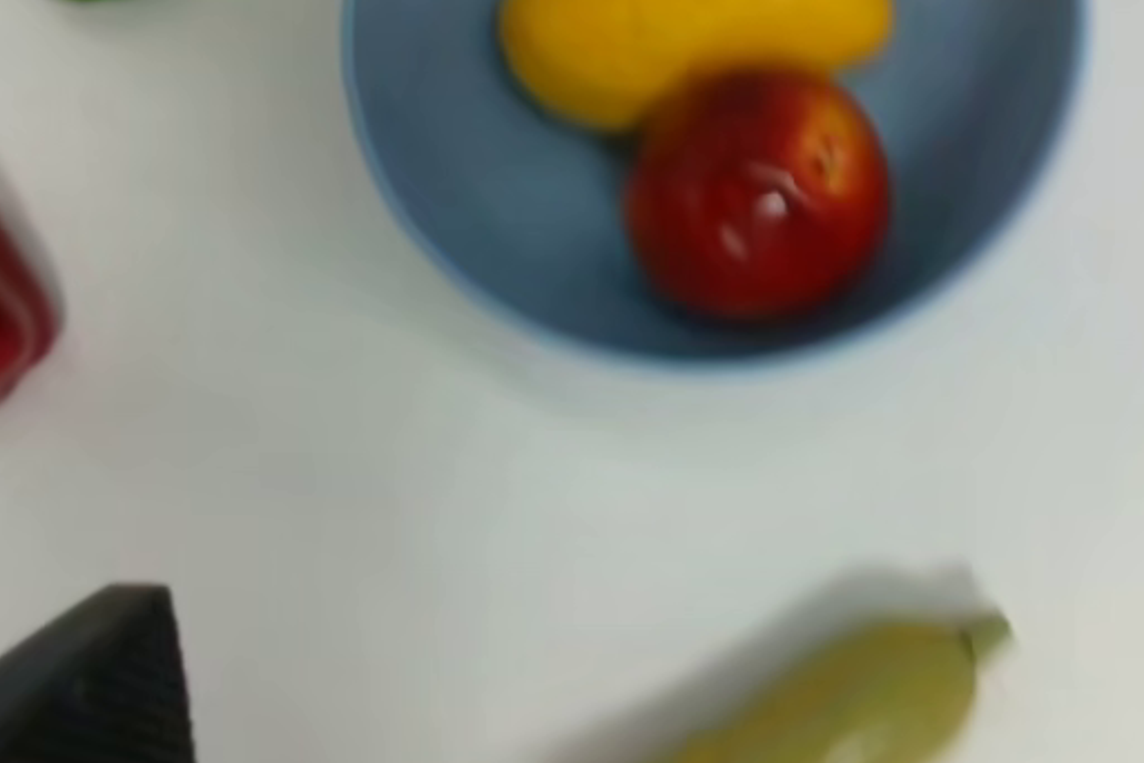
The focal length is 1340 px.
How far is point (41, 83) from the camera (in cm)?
44.4
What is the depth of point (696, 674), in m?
0.409
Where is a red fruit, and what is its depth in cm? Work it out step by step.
Pixel: (759, 190)
Edge pixels: (627, 195), (888, 195)
Apparent span = 888 - 627 = 261 px
Physical span ≈ 7.2 cm
Depth = focal length · physical span / apparent span = 1340 · 7.2 / 261 = 37.0 cm
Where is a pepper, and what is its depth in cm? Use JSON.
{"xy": [14, 320], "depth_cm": 39.5}
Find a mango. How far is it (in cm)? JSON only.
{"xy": [638, 7], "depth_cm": 37.5}
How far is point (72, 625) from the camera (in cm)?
10.5
